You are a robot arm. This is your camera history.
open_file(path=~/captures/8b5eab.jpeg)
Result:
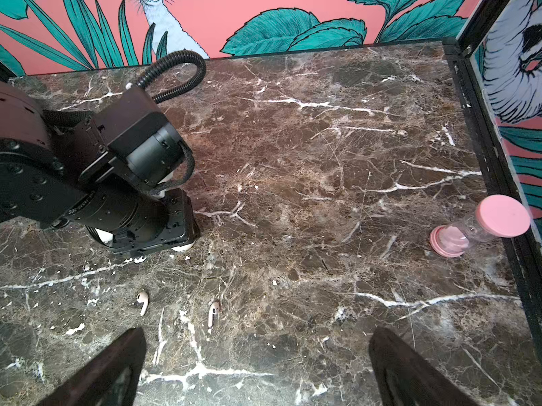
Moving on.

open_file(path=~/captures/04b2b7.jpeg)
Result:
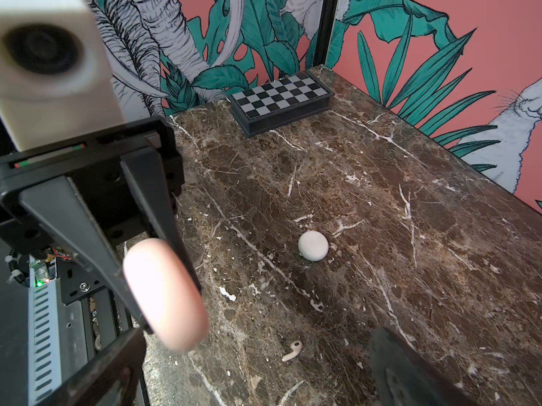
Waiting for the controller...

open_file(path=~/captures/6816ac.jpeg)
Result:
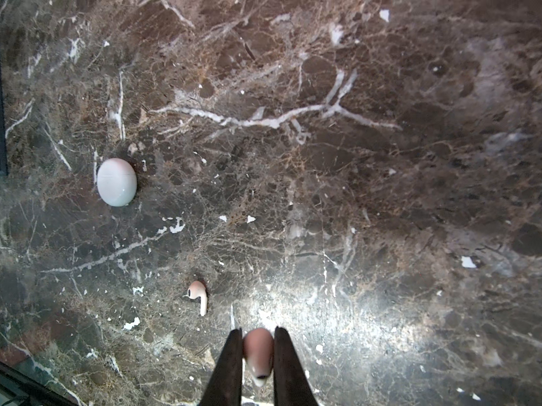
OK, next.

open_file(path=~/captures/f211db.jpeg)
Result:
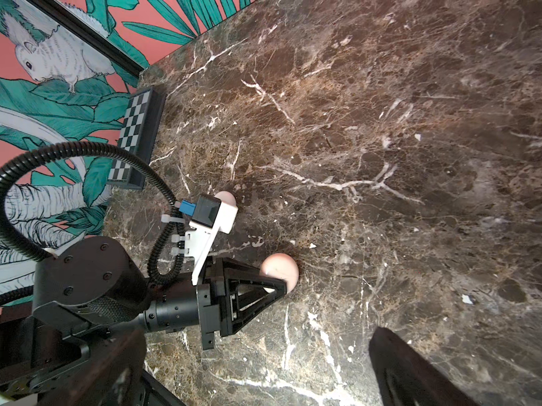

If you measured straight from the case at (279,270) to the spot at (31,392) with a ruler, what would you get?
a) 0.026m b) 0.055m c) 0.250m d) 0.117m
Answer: c
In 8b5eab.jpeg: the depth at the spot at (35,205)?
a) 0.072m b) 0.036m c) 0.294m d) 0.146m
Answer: d
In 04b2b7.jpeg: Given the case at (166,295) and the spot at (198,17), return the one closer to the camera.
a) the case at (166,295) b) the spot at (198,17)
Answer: a
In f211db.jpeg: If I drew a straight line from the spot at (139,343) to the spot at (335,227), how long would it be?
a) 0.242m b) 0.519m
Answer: a
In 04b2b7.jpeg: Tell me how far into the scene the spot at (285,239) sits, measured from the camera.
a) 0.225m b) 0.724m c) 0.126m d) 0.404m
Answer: d
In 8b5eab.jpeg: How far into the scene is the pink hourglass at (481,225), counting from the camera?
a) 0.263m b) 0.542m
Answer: a
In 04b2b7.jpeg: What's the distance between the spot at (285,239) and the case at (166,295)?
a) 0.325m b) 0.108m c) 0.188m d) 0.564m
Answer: a
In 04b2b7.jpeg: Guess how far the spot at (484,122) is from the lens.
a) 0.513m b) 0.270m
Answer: a
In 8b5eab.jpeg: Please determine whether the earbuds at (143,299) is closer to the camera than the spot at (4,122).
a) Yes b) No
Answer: b
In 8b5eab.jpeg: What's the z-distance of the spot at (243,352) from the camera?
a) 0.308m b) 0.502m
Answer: a
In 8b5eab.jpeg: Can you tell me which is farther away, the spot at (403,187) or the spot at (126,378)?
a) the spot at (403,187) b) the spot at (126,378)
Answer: a
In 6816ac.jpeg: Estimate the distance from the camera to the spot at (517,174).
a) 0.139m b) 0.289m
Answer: a
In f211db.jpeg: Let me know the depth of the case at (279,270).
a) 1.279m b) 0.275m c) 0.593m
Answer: b
